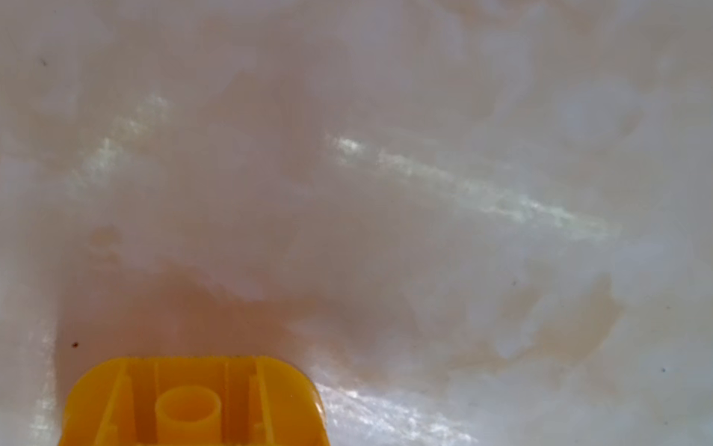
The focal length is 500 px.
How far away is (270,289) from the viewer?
109 mm

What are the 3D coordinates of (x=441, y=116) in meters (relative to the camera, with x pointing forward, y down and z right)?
(0.109, -0.019, 0.015)

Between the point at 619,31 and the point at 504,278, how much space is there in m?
0.047

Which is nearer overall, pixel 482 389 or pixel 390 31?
pixel 390 31

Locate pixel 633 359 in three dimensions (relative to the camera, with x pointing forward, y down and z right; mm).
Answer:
(135, 31, 61)

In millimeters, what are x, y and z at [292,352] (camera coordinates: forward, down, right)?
(114, 28, -15)

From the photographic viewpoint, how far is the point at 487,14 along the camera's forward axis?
0.106 meters

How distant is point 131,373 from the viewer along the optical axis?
9.9 cm

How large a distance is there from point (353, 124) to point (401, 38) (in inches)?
0.64

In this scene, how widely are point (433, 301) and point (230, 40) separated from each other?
0.221 ft

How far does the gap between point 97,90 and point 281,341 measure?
6.3cm

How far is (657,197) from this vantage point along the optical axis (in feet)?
0.410

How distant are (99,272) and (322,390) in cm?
5.8

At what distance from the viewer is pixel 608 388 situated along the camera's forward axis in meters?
0.136

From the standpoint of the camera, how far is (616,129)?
0.119 metres

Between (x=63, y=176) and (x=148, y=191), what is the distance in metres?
0.017

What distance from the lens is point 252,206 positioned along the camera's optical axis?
0.103 meters

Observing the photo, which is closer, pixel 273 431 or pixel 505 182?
pixel 273 431

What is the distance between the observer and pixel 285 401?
0.105 metres

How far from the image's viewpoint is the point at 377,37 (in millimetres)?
102
